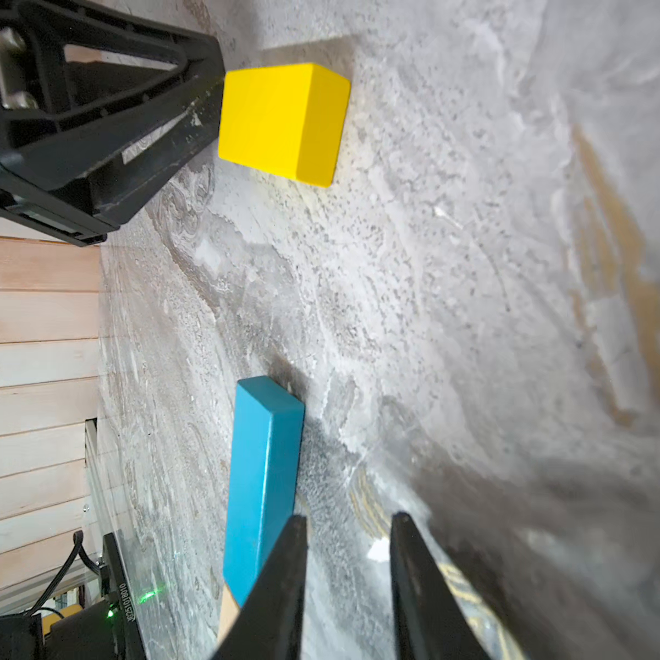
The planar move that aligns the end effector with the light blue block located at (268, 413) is 3.0 cm left and 0.4 cm up.
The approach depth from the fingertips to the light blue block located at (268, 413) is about 4.1 cm.
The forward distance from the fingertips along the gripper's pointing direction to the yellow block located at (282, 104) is 6.7 cm.
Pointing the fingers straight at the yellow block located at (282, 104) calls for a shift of 2.2 cm left and 9.4 cm up.
